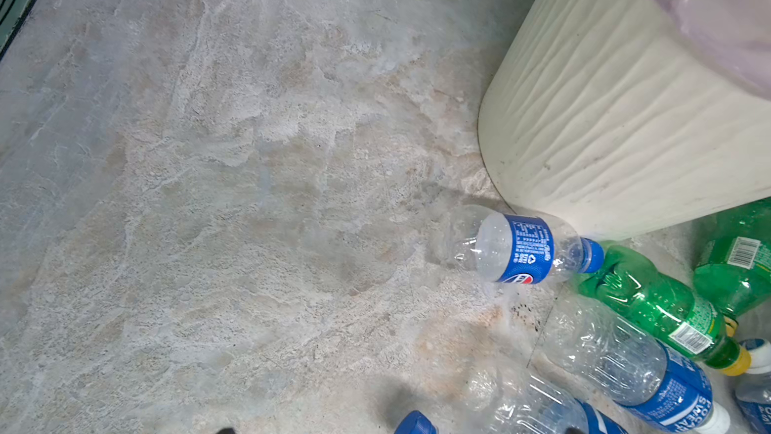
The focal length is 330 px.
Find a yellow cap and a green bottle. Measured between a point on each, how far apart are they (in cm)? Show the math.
Yellow cap: at (741, 364), depth ≈ 30.5 cm
Green bottle: at (655, 301), depth ≈ 28.9 cm
Difference across the image ≈ 10.8 cm
Depth difference = 30.5 − 28.9 = 1.6 cm
Straight-line distance = √(difference across the image² + depth difference²) = √(10.8² + 1.6²) = 10.9 cm
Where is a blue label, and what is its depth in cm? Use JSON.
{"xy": [533, 245], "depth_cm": 27.1}
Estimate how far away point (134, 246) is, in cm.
25.4
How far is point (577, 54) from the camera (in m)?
0.21
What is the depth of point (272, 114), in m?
0.31
